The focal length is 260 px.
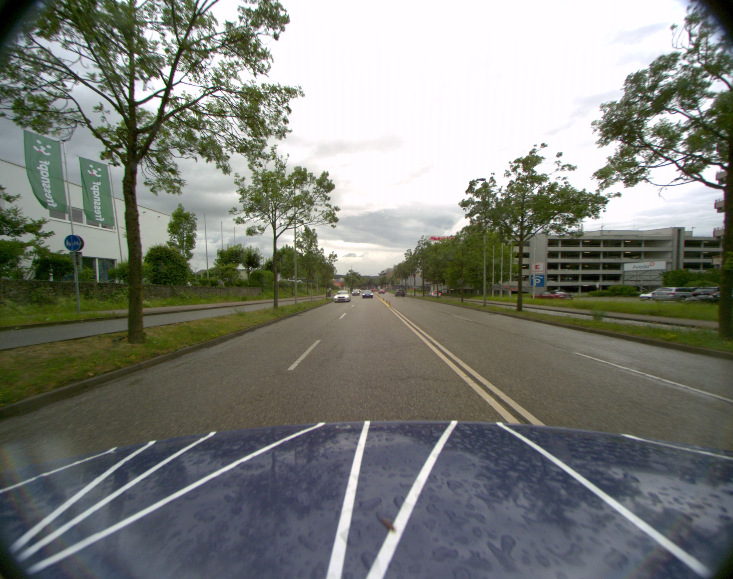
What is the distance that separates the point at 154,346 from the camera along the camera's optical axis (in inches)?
254

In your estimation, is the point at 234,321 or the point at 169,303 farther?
the point at 169,303

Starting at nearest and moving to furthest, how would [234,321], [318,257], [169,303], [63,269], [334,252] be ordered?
[234,321] → [63,269] → [169,303] → [318,257] → [334,252]

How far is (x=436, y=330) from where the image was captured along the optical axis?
10393 millimetres

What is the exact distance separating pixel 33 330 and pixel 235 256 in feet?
78.6

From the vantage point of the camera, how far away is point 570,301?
22398 millimetres

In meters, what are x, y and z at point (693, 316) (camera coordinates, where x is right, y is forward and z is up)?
(16.89, 13.35, -1.24)

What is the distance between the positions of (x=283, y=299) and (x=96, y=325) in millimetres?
24263

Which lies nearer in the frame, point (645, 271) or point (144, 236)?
point (144, 236)

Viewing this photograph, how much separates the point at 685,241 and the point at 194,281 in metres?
109

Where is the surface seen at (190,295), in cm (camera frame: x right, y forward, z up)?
(-1376, 1997, -20)

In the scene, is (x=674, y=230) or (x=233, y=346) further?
(x=674, y=230)

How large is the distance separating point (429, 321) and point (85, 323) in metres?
14.0

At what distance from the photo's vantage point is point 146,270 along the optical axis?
58.8ft

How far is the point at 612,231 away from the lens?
75720mm

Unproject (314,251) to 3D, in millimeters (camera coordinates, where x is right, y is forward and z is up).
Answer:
(-5407, 26060, 4139)

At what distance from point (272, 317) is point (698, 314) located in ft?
74.4

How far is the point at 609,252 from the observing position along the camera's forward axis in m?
67.0

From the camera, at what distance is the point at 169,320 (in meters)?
11.0

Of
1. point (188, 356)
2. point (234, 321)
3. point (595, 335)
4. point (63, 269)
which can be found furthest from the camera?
point (63, 269)

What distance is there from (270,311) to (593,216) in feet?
63.9

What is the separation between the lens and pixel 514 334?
31.5 ft

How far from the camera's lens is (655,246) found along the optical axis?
68606 mm
